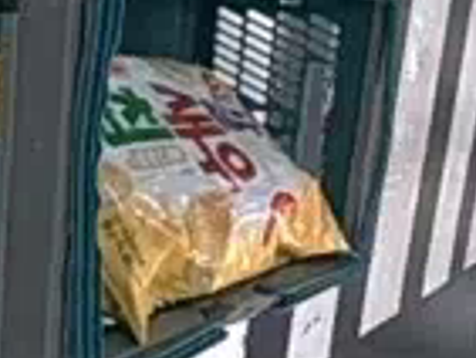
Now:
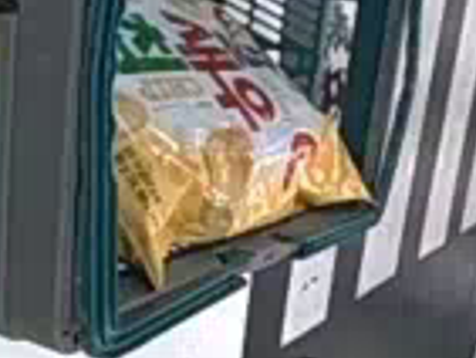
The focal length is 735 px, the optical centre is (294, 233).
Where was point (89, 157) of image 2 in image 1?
[76, 230]
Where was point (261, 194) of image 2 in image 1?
[242, 251]
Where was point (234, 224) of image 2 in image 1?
[216, 280]
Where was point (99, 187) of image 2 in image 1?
[85, 252]
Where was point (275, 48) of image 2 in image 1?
[260, 109]
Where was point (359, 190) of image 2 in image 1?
[339, 242]
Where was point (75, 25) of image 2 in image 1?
[64, 115]
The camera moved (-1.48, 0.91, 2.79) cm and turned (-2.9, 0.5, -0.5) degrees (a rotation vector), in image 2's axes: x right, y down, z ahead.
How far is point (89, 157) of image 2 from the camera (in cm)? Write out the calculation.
Same point in image 1: (76, 230)
Lens distortion: small
Without the rotation = (76, 230) rotated by (2.9, -0.5, 0.5) degrees = (69, 191)
Shift in y = 191 − 157 = 34 px
Pixels from centre = 191 − 233 = -42 px
Depth = (focal length × move down − pixels from centre × move ahead) / shift = (735 × 0.91 − (-42) × 2.79) / 34 = (668.85 − (-117.18)) / 34 = 786.03 / 34 = 23.1 cm
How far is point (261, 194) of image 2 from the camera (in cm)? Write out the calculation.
Same point in image 1: (242, 251)
Lens distortion: small
Without the rotation = (242, 251) rotated by (2.9, -0.5, 0.5) degrees = (236, 213)
Shift in x = 236 − 261 = -25 px
Pixels from centre = 236 − 294 = -58 px
Depth = (focal length × move right − pixels from centre × move ahead) / shift = (735 × (-1.48) − (-58) × 2.79) / (-25) = (-1087.8 − (-161.82)) / (-25) = -925.98 / (-25) = 37.0 cm
